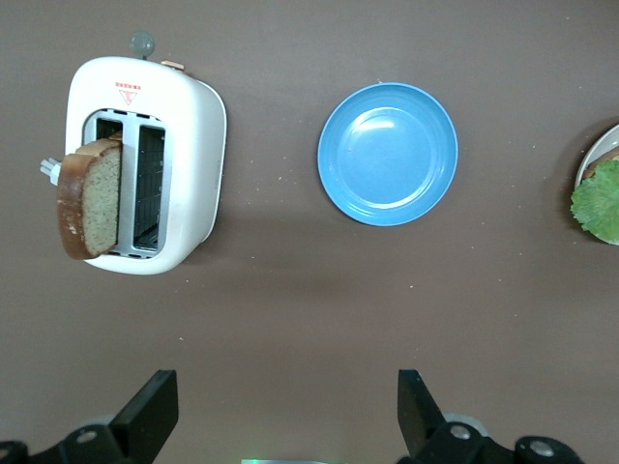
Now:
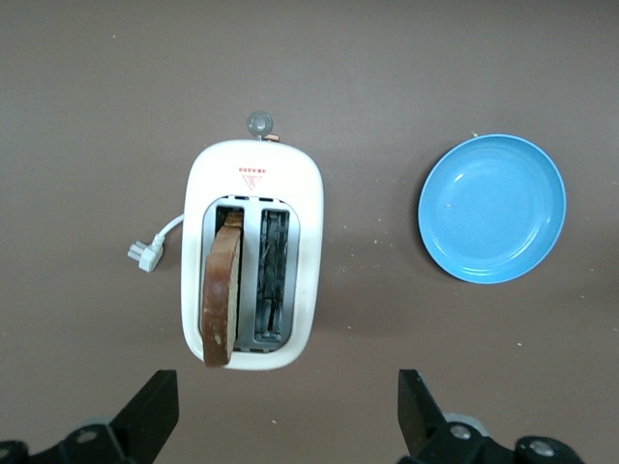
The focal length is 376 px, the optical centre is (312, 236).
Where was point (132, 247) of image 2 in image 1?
[44, 163]
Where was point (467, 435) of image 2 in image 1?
on the gripper
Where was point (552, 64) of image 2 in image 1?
[459, 19]
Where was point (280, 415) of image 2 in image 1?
[186, 333]
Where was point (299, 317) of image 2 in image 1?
[172, 227]
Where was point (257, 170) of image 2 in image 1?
[133, 86]
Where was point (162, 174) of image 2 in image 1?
hidden
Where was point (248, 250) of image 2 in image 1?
[127, 163]
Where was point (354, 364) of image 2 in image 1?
[256, 292]
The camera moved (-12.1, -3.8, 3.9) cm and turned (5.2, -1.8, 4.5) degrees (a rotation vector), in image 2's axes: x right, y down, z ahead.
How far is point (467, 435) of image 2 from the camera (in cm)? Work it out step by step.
Match in image 1: it moves with the camera, so can't triangulate
Depth ≈ 10.1 cm
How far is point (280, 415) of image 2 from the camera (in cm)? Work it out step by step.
Match in image 1: (186, 333)
Lens distortion: small
Without the rotation = (186, 333) rotated by (-5.2, 1.8, -4.5) degrees = (205, 379)
Shift in x = 205 - 280 = -75 px
Pixels from centre = 205 - 312 = -107 px
Depth = (focal length · move right - pixels from centre · move ahead) / shift = (376 · (-12.1) - (-107) · 3.9) / (-75) = (-4549.6 - (-417.3)) / (-75) = -4132.3 / (-75) = 55.1 cm
